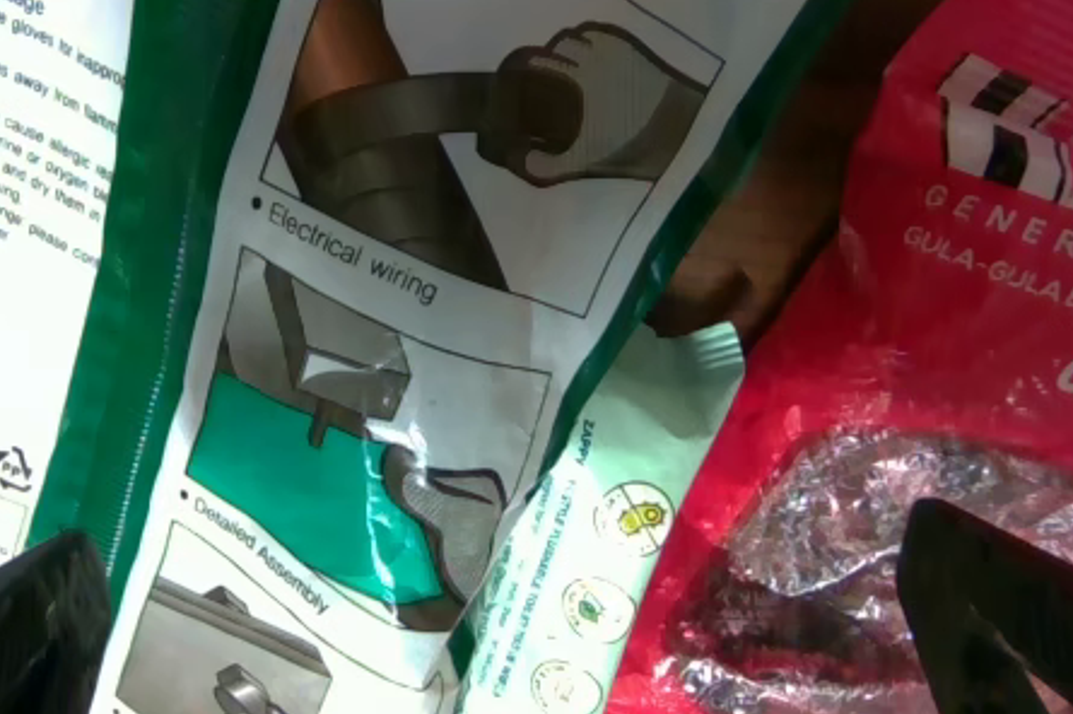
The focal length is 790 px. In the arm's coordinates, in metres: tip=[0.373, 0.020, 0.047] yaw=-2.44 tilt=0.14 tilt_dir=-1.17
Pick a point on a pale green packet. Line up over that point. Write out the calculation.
Pale green packet: pixel (575, 563)
Going straight down, the gripper lands at: (479, 523)
Gap right in the picture ≈ 0.016 m
Gap up in the picture ≈ -0.017 m
Picture right, in the arm's axes = (cos(yaw), sin(yaw)) = (cos(-2.44), sin(-2.44)) = (-0.764, -0.645)
Picture up, in the arm's axes = (-sin(yaw), cos(yaw)) = (0.645, -0.764)
Move = gap right × picture right + gap up × picture up = 0.016 × (-0.764, -0.645) + (-0.017) × (0.645, -0.764) = (-0.023, 0.003) m
Target = tip + move = (0.373, 0.020) + (-0.023, 0.003) = (0.350, 0.023) m
Length of the move = √((-0.023)² + 0.003²) = 0.023 m
Lined up before moving (within 0.02 m)? 0.023 ≥ 0.02, so no
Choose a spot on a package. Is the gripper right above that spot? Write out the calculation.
Package: pixel (1009, 358)
Going straight down, the gripper lands at: (479, 523)
Gap right in the picture ≈ 0.076 m
Gap up in the picture ≈ 0.021 m
Picture right, in the arm's axes = (cos(yaw), sin(yaw)) = (cos(-2.44), sin(-2.44)) = (-0.764, -0.645)
Picture up, in the arm's axes = (-sin(yaw), cos(yaw)) = (0.645, -0.764)
Move = gap right × picture right + gap up × picture up = 0.076 × (-0.764, -0.645) + 0.021 × (0.645, -0.764) = (-0.045, -0.065) m
Target = tip + move = (0.373, 0.020) + (-0.045, -0.065) = (0.328, -0.045) m
Length of the move = √((-0.045)² + (-0.065)²) = 0.079 m
Lined up (within 0.02 m)? 0.079 ≥ 0.02, so no
